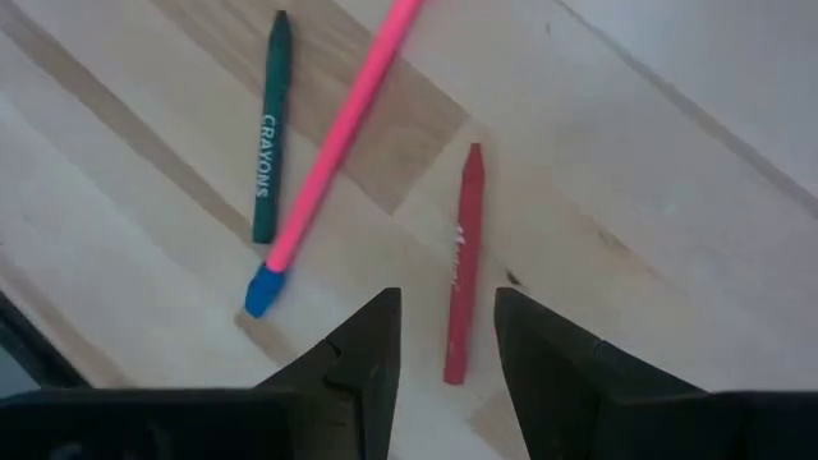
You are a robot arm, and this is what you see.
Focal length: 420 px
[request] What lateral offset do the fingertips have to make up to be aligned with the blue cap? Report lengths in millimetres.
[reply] 70 mm left
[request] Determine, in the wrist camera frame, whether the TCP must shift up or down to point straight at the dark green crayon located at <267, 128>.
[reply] Up
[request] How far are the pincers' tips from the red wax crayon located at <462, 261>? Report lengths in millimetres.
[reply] 43 mm
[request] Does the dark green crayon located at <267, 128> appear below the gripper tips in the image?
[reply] No
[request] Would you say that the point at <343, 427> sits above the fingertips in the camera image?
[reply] No
